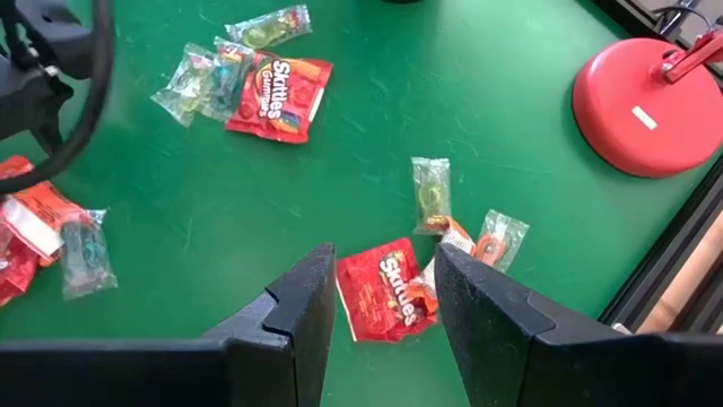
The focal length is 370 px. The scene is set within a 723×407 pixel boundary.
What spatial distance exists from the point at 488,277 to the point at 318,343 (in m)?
0.040

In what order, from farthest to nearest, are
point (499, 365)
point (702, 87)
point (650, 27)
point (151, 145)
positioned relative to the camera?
point (650, 27), point (702, 87), point (151, 145), point (499, 365)

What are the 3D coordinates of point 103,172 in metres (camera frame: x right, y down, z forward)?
(-0.227, -0.025, 0.323)

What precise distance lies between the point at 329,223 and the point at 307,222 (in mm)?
19

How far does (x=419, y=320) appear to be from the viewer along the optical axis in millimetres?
309

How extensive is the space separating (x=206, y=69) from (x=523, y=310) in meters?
0.359

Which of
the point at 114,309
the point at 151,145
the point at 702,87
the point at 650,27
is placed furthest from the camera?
the point at 650,27

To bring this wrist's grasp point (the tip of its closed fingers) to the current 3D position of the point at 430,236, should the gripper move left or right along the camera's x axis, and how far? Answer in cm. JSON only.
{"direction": "right", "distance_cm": 5.3}

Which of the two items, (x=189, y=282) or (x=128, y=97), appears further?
(x=128, y=97)

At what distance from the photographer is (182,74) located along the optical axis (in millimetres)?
346

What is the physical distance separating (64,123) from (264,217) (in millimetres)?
202

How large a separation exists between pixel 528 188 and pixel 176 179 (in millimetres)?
327

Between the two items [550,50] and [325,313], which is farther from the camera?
[550,50]

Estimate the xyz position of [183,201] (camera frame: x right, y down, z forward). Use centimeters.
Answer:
(-15.5, 0.1, 32.3)

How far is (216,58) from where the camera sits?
345 millimetres

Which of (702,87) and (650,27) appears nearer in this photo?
(702,87)

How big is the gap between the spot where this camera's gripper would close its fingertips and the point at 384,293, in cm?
21.2

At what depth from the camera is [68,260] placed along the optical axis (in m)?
0.296

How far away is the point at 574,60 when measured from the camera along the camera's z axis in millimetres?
396

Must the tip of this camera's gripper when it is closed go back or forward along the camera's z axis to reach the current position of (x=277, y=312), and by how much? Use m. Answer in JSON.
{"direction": "back", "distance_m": 0.043}

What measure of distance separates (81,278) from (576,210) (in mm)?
441

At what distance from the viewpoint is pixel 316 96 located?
346 millimetres

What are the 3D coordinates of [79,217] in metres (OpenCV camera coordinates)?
(-0.234, 0.014, 0.304)

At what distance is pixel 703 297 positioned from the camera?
0.331 m

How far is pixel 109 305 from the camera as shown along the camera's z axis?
29.7 cm

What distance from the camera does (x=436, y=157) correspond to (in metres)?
0.354

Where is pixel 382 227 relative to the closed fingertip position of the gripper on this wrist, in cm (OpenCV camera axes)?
(0.9, 0.6, 22.4)
